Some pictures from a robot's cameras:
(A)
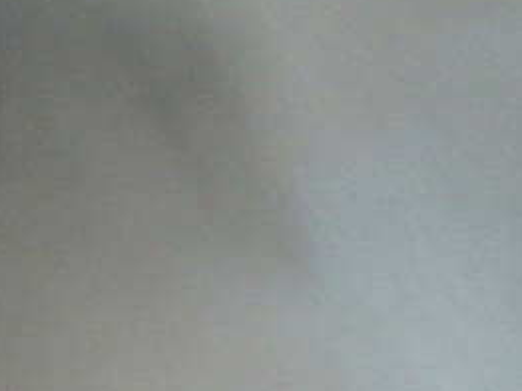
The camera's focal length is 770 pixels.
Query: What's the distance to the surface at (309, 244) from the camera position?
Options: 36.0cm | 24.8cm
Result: 36.0cm
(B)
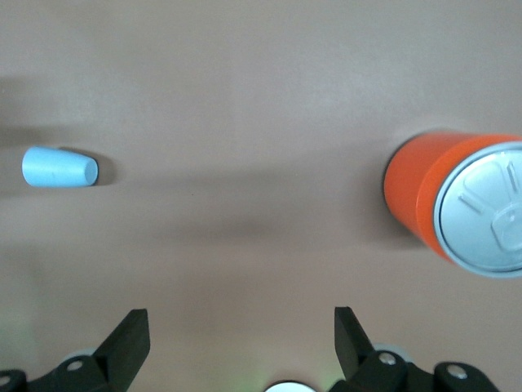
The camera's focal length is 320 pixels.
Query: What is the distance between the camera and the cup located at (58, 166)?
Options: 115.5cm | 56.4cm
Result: 56.4cm
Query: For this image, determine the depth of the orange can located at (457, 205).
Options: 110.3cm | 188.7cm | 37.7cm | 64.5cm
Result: 37.7cm
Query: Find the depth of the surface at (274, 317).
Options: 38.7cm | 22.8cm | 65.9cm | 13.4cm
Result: 65.9cm
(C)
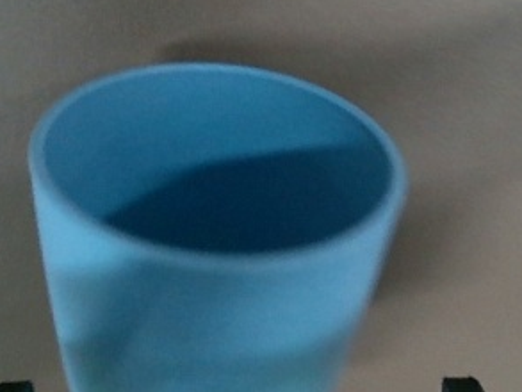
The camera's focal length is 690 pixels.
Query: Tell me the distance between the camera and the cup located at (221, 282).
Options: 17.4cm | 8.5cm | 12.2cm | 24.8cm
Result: 12.2cm
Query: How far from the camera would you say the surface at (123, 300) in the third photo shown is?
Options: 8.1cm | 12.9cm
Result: 12.9cm
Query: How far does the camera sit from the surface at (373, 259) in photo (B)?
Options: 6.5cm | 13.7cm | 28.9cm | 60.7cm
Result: 60.7cm
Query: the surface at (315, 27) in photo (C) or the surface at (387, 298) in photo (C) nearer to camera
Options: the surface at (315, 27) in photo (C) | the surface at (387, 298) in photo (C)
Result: the surface at (315, 27) in photo (C)
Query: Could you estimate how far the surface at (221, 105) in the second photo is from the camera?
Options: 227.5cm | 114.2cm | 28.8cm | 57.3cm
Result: 57.3cm
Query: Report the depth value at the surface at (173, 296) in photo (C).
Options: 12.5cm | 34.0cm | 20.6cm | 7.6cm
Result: 12.5cm
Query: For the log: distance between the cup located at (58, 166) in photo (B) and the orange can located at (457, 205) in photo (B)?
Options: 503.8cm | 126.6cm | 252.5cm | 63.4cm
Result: 63.4cm
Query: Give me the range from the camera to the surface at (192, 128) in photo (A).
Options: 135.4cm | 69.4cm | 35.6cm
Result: 35.6cm
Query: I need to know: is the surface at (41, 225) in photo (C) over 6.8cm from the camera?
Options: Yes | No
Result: Yes
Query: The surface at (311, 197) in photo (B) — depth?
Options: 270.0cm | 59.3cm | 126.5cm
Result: 59.3cm
